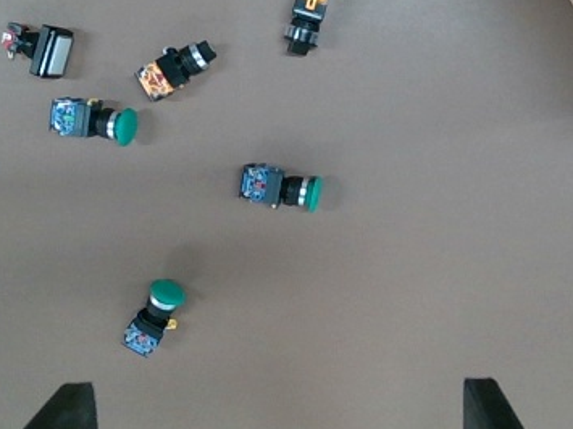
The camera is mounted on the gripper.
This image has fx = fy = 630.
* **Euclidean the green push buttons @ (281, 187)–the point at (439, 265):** 0.189 metres
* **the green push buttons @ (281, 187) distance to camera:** 0.628 metres
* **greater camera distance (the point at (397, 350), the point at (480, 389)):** the point at (397, 350)
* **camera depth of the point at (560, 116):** 0.613 metres
